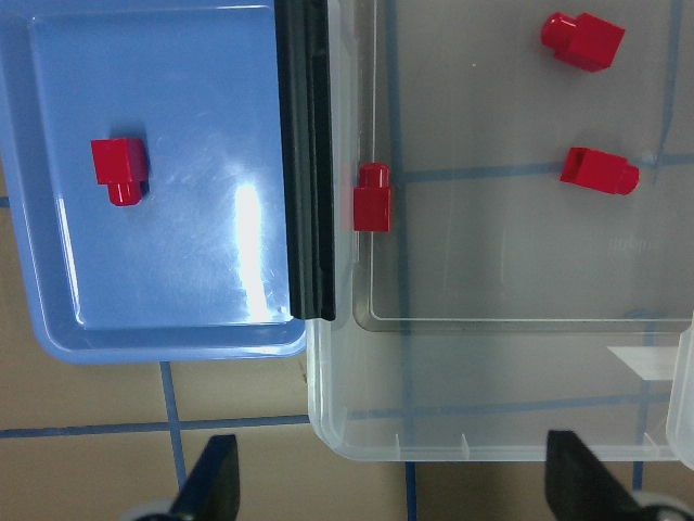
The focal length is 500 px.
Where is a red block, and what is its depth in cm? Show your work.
Position in the image: (119, 157)
Endpoints: (117, 137), (124, 205)
Size in pixels = √((124 - 117)² + (205 - 137)²) = 68 px
Real size ≈ 5.8 cm
Depth = focal length · real size / size in pixels = 500 · 5.8 / 68 = 42.6 cm
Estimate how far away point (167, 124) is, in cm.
45.0
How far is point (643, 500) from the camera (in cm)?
53.7
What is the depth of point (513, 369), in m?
0.500
